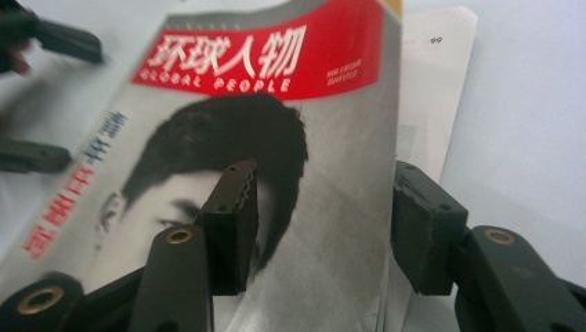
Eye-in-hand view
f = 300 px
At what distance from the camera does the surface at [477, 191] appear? The surface at [477, 191] is at a depth of 11.0 centimeters.
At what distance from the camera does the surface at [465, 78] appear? The surface at [465, 78] is at a depth of 13.1 centimeters.
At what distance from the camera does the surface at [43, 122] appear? The surface at [43, 122] is at a depth of 22.9 centimeters.
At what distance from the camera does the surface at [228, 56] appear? The surface at [228, 56] is at a depth of 18.8 centimeters.
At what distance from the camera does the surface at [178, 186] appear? The surface at [178, 186] is at a depth of 15.9 centimeters.
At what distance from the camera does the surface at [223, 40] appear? The surface at [223, 40] is at a depth of 19.7 centimeters.
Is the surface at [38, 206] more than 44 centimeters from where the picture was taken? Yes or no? No.
